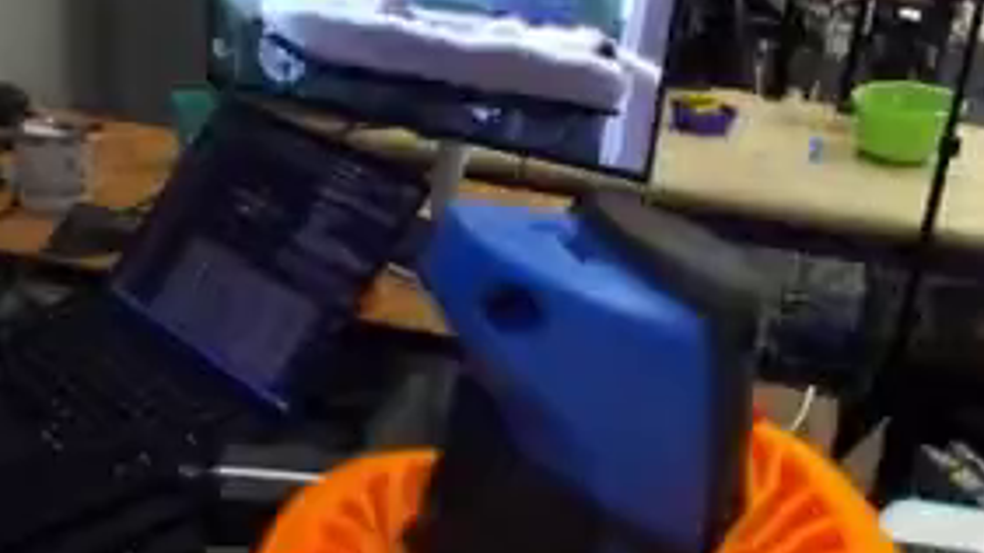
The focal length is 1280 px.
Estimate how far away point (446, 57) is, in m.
1.612
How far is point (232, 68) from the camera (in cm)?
175.7
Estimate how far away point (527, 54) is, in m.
1.566
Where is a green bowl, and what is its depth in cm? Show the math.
Position in the image: (898, 106)
Edge pixels: (856, 122), (943, 122)
Apparent size = 943 − 856 = 87 px
True size ≈ 17.1 cm
Depth = focal length × true size ÷ apparent size = 1280 × 17.1 ÷ 87 = 251.6 cm
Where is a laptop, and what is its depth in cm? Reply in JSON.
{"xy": [64, 411], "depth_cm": 94.3}
